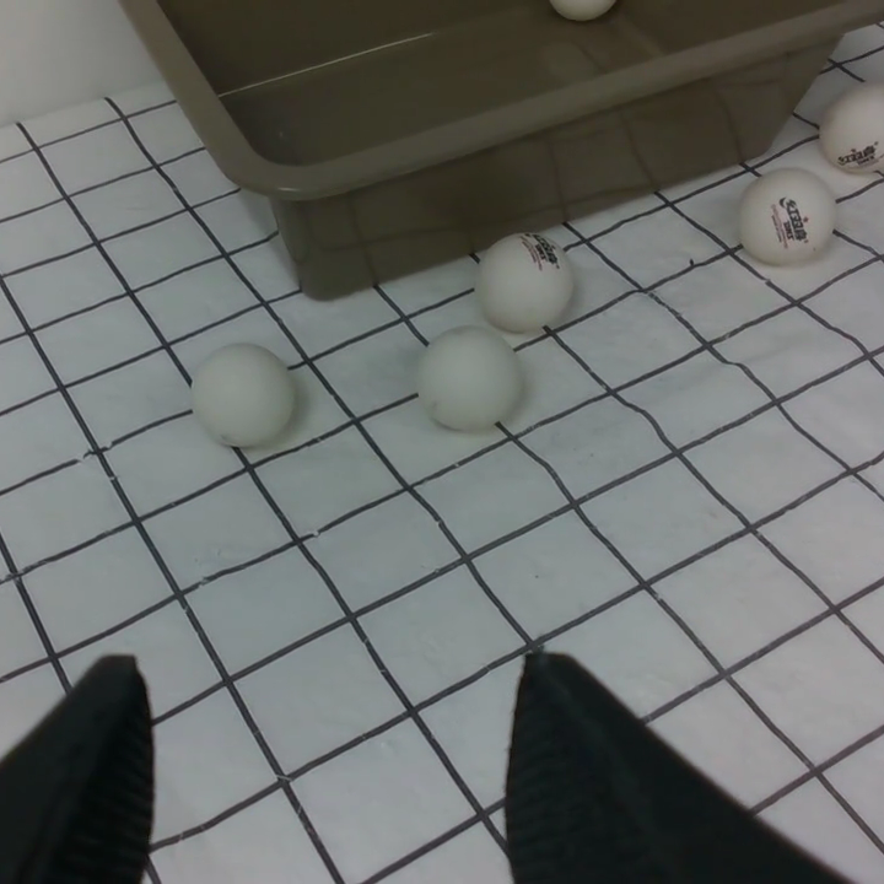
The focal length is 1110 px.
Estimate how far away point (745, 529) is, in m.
0.40
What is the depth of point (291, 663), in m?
0.38
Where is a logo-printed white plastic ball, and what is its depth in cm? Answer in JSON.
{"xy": [871, 118], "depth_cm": 50.3}
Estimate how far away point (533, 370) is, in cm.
45.8
